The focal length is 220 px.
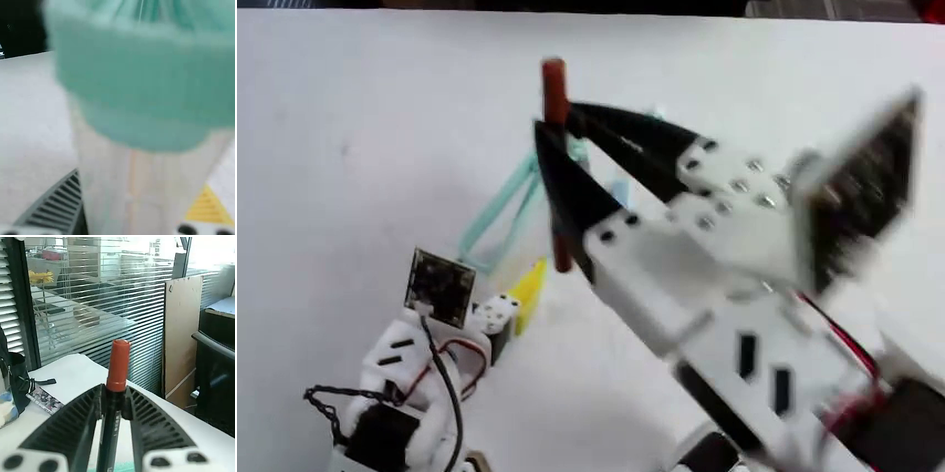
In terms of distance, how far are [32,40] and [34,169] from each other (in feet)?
1.38

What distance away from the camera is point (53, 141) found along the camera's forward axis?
0.28 metres

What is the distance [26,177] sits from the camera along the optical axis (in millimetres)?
247

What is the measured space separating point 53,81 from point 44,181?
0.18m

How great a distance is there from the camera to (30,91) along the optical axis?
35.3 cm

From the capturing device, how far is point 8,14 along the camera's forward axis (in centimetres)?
50.1

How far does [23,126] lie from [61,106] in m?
0.06

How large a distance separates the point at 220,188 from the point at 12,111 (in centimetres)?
28.7

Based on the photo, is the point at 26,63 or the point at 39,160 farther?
the point at 26,63

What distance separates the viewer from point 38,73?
1.269ft

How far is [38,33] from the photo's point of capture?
0.55 meters

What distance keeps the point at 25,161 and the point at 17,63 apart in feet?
0.74

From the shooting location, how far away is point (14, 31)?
0.54 metres

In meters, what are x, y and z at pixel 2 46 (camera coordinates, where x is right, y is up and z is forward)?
(-0.306, 0.190, 0.593)

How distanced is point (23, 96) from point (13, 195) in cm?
16.3

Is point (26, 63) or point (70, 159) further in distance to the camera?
point (26, 63)

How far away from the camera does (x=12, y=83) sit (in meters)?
0.37

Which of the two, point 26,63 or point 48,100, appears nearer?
point 48,100

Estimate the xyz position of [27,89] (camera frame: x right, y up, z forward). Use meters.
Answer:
(-0.146, 0.046, 0.357)

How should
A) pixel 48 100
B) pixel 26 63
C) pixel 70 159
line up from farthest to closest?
pixel 26 63
pixel 48 100
pixel 70 159

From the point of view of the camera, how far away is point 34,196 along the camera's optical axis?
232mm

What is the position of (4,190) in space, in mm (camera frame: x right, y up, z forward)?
(-121, -78, 236)

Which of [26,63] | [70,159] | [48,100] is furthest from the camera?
[26,63]
